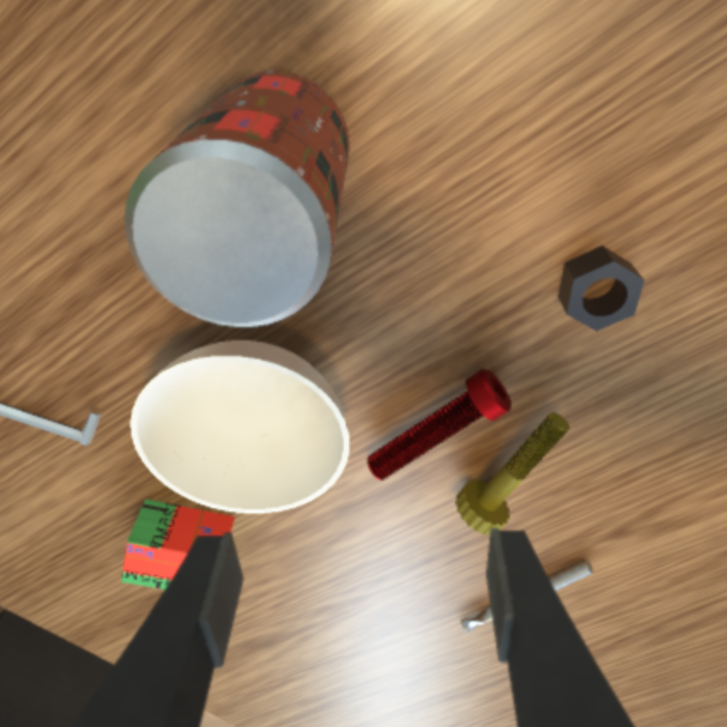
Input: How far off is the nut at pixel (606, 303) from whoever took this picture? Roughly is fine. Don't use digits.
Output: Thirty-two centimetres.
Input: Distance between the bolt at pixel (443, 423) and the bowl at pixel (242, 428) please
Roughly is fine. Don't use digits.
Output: Thirteen centimetres.
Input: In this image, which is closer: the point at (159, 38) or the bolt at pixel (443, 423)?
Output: The point at (159, 38).
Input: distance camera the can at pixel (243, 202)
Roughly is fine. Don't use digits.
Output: Eighteen centimetres.
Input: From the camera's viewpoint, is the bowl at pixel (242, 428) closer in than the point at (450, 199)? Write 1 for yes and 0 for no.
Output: 0
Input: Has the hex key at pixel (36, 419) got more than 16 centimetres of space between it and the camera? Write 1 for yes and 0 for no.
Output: 1
